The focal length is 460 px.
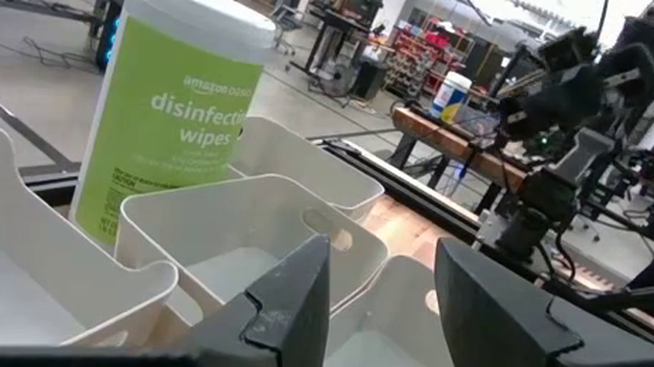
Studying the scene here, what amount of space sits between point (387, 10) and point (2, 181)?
16.770 feet

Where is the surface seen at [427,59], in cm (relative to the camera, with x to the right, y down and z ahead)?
(107.1, -131.5, 483.3)

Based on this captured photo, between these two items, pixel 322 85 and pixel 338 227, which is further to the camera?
pixel 322 85

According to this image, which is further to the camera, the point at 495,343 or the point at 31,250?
the point at 31,250

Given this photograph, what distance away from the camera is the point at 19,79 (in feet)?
8.780

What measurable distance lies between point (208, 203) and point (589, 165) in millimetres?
573

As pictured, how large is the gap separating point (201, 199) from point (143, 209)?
0.056m

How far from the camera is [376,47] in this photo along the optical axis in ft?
16.429

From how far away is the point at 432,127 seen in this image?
188.9 centimetres

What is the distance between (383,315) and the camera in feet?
1.339

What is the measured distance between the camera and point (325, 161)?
0.575 metres

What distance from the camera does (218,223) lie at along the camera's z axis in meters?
0.401

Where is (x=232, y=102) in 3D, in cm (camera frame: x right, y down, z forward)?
(-6.9, -6.0, 33.9)

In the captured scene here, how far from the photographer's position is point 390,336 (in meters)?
0.408

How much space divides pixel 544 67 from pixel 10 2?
3659 mm

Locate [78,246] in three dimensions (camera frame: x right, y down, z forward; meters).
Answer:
(-0.154, 0.039, 0.288)

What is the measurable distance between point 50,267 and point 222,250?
0.150 m

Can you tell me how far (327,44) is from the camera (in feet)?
16.534

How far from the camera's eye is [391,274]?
39.6cm

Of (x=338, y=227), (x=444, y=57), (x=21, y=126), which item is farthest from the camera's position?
(x=444, y=57)

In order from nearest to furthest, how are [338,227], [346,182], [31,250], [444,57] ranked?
[31,250], [338,227], [346,182], [444,57]

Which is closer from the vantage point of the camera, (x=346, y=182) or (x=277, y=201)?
(x=277, y=201)

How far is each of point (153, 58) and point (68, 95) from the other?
2870 millimetres
